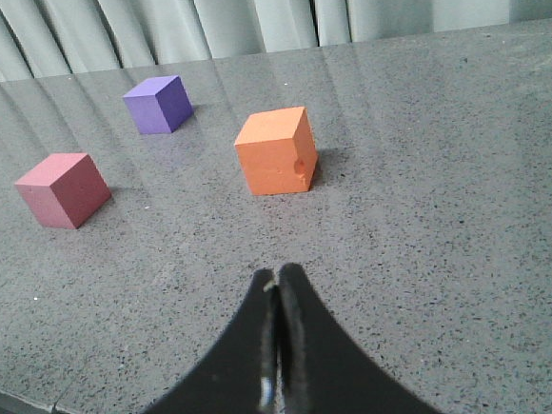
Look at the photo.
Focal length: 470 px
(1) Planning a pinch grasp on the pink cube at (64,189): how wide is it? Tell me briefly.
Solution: 0.081 metres
